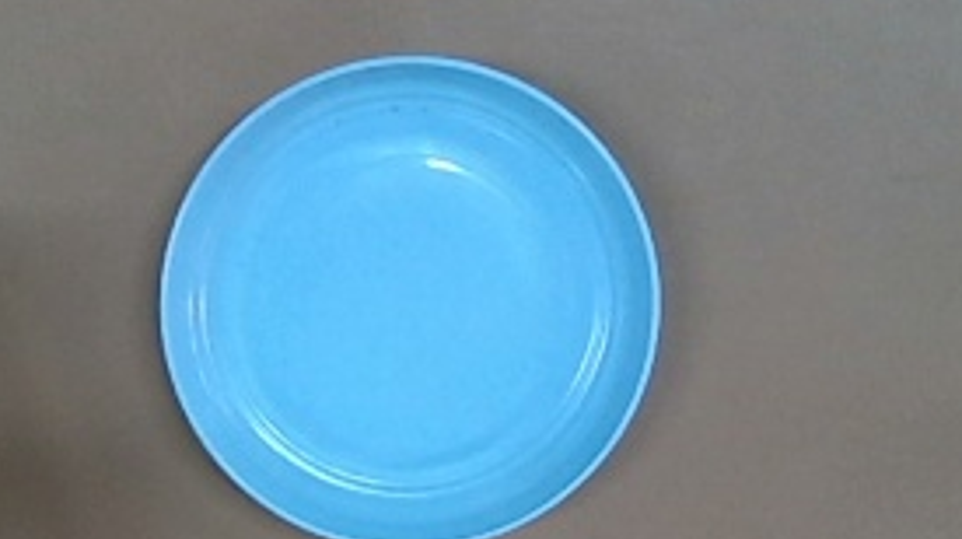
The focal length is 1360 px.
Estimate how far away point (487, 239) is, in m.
0.55
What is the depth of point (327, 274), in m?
0.55
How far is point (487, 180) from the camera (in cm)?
54.3
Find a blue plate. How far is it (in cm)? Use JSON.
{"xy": [411, 299], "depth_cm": 55.4}
